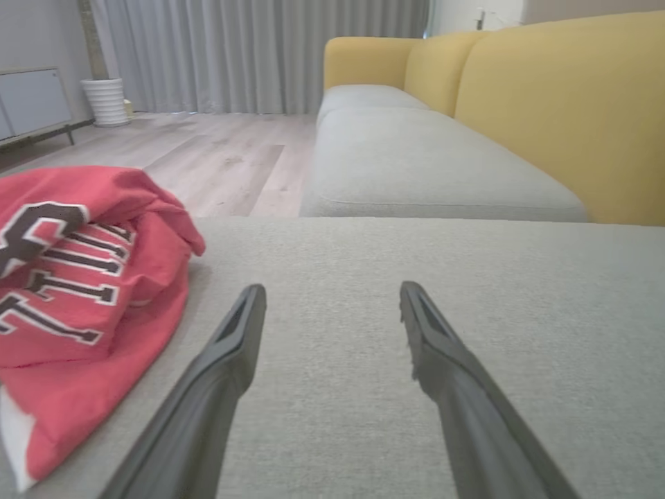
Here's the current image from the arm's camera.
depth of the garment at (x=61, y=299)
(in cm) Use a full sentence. The estimated depth of the garment at (x=61, y=299) from the camera is 21.2 cm.
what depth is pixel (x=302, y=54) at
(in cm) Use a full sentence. From where the picture was taken, pixel (x=302, y=54) is about 340.6 cm away.
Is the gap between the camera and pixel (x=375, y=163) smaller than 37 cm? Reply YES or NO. NO
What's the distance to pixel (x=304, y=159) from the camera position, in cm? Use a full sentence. Pixel (x=304, y=159) appears at a camera distance of 208.6 cm.
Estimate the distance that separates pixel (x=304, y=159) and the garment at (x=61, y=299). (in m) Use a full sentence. Going straight from pixel (x=304, y=159) to the garment at (x=61, y=299) covers 1.960 m.
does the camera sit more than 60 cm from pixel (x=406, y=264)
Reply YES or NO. NO
